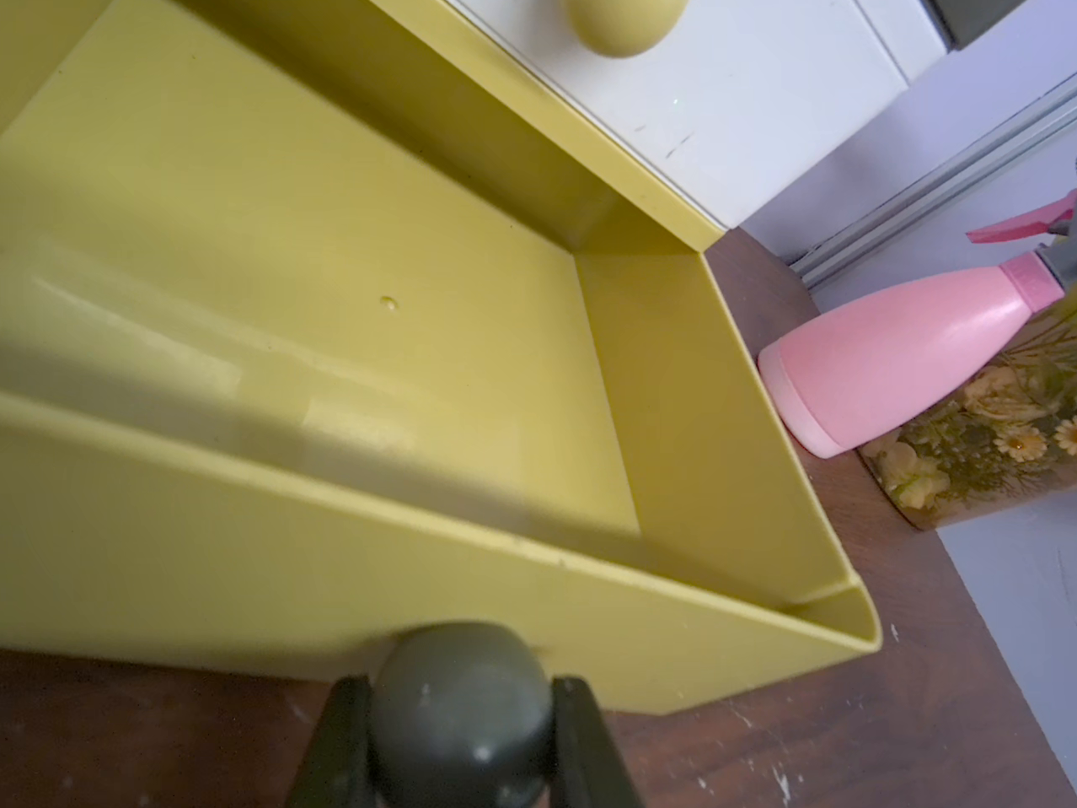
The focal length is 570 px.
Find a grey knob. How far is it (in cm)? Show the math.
Pixel: (459, 692)
Endpoints: (371, 727), (551, 727)
Apparent span = 551 - 371 = 180 px
True span: about 2.5 cm
Depth = focal length * true span / apparent span = 570 * 2.5 / 180 = 7.9 cm
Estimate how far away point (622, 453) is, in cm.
20.7
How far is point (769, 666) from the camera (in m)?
0.133
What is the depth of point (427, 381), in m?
0.159
